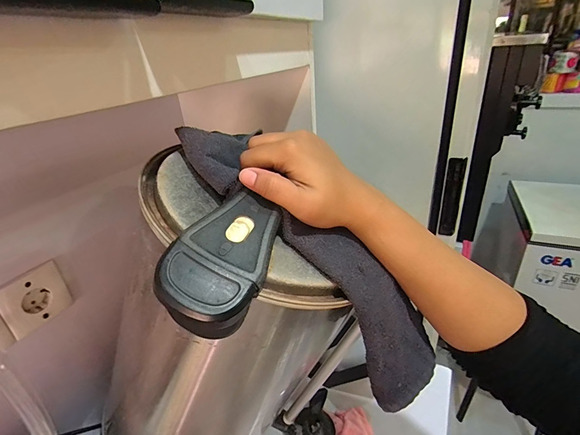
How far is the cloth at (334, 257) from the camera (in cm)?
30.1
